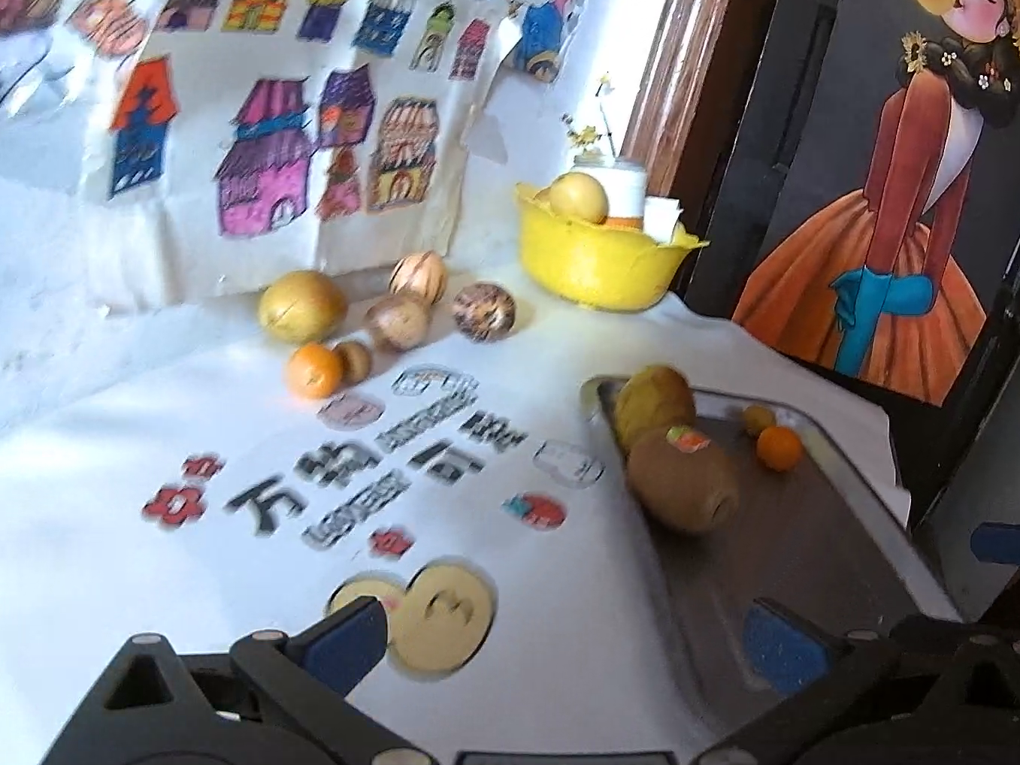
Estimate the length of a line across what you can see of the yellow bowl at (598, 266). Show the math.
True size ~ 16.4 cm
Edges: (520, 235), (674, 276)
Size in the image = sqrt((674 - 520)**2 + (276 - 235)**2) = 159 px
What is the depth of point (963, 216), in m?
0.796
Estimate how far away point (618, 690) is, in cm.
20.2
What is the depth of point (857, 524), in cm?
33.8
